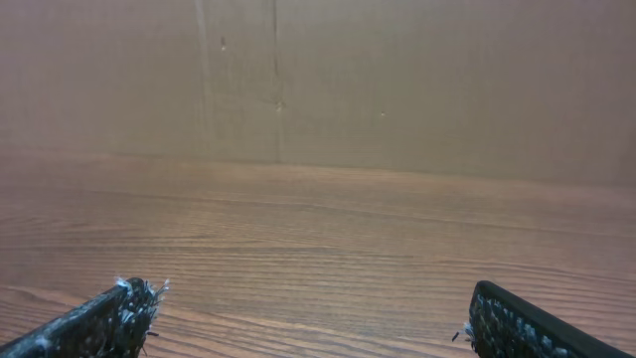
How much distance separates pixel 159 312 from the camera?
0.314 m

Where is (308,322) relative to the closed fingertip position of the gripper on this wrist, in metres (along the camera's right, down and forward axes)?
(-0.006, 0.102, 0.209)

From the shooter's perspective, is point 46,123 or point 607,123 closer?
point 607,123

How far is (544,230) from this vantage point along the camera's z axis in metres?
0.439

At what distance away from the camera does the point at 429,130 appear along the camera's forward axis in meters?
0.580

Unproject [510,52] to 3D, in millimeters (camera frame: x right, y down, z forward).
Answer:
(311, -200, 511)

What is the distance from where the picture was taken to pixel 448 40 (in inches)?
20.41

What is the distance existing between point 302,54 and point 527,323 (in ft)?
1.821

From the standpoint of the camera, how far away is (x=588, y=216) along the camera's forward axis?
471 mm

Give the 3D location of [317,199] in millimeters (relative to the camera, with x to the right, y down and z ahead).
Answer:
(3, 35, 517)

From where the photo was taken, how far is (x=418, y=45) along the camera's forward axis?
0.529 meters

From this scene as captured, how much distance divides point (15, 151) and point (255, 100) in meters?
0.578

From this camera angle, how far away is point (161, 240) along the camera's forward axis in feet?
1.381

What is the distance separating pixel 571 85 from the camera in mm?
516

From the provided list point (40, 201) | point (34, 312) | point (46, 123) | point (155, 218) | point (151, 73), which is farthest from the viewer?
point (46, 123)

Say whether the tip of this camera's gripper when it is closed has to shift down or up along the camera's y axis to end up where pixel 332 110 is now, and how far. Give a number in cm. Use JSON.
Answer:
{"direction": "up", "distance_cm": 15.7}

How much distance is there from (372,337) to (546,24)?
523 millimetres

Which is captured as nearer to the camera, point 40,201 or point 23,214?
point 23,214

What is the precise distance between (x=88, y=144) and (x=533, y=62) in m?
0.878

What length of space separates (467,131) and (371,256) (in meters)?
0.323

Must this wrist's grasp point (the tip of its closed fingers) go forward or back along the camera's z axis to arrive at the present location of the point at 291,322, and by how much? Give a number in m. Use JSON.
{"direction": "forward", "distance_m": 0.209}

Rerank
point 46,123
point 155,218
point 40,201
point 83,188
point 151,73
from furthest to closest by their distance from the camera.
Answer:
1. point 46,123
2. point 151,73
3. point 83,188
4. point 40,201
5. point 155,218

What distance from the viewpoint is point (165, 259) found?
0.386 meters

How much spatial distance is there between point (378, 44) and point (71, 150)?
2.289 ft

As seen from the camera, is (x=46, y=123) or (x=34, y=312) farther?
(x=46, y=123)

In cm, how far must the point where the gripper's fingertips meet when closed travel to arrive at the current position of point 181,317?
26.9

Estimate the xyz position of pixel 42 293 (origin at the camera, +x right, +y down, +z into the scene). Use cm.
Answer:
(-28.7, 12.3, 33.7)
